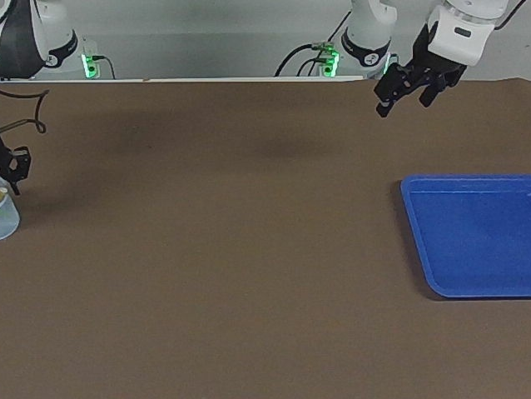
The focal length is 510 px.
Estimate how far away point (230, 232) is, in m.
1.009
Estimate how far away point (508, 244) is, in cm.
99.8
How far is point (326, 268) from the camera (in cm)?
96.5
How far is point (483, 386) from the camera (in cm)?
84.2
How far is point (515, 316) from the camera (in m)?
0.917
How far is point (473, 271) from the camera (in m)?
0.961
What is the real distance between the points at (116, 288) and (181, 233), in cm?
16.3
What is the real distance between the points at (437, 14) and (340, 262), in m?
0.481
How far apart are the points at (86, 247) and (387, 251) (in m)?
0.580
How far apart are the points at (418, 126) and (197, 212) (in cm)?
55.2
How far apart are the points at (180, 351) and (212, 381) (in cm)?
7.5
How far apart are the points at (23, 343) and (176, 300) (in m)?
0.269
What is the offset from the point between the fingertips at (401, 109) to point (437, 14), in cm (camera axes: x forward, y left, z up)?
-17.4, 1.6, 10.2
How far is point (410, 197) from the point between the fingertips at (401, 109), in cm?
25.7
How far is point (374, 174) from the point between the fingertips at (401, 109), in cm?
26.5
